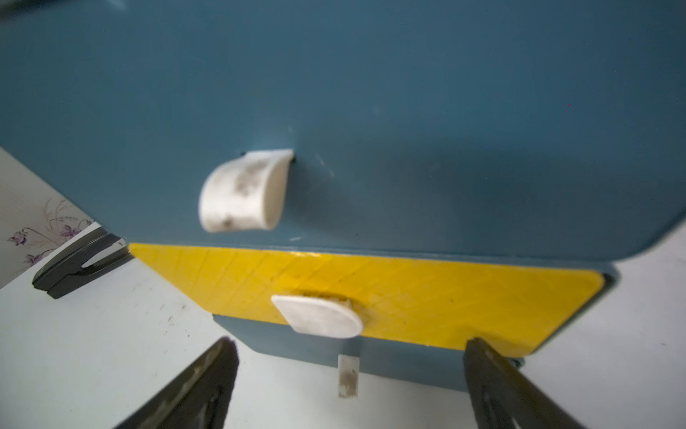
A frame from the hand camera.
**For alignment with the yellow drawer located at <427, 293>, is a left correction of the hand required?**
no

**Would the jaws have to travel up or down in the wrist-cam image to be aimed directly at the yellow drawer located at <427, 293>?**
up

